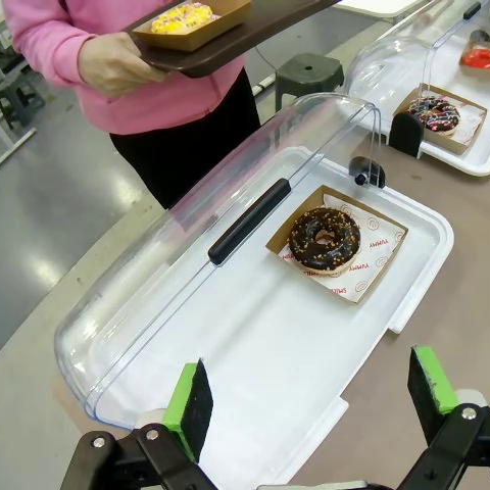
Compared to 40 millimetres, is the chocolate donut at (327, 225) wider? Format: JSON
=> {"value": true}
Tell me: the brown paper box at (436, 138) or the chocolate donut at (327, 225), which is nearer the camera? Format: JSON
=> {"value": "chocolate donut"}
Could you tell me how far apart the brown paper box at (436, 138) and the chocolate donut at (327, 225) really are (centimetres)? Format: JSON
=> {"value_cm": 25.4}
